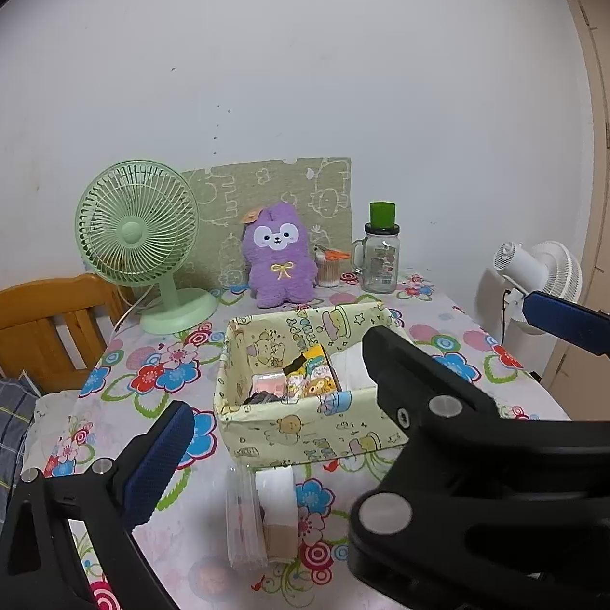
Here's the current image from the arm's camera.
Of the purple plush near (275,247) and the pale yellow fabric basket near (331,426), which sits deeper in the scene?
the purple plush
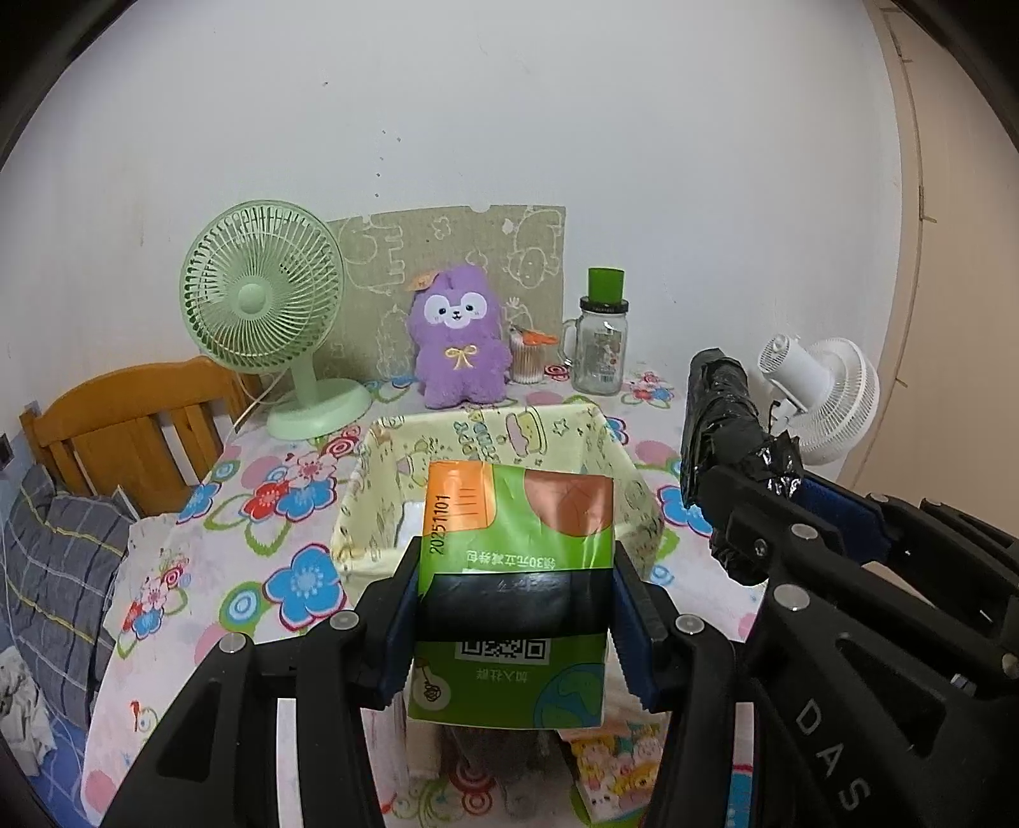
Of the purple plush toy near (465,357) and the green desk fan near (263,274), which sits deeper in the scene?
the purple plush toy
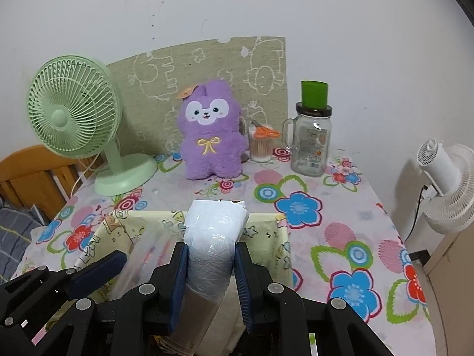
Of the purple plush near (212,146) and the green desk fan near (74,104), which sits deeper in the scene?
the purple plush
